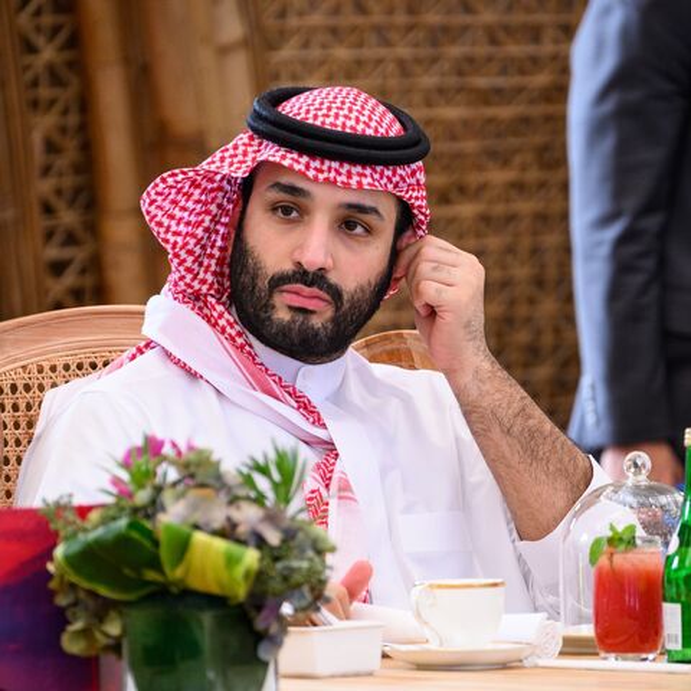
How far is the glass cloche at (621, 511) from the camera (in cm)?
527.0
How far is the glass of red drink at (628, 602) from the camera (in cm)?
467.2
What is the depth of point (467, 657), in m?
4.512
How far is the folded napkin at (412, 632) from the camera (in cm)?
473.4
